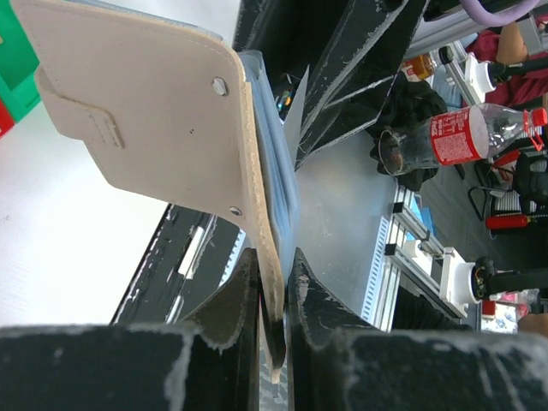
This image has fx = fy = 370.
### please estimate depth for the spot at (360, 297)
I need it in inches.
approx. 29.8 in

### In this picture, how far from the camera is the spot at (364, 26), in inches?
approx. 5.5 in

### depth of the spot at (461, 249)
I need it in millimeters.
approx. 3426 mm

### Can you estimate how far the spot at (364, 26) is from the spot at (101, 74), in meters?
approx. 0.095 m

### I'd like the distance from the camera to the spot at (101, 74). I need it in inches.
approx. 4.4 in

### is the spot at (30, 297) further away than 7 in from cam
yes

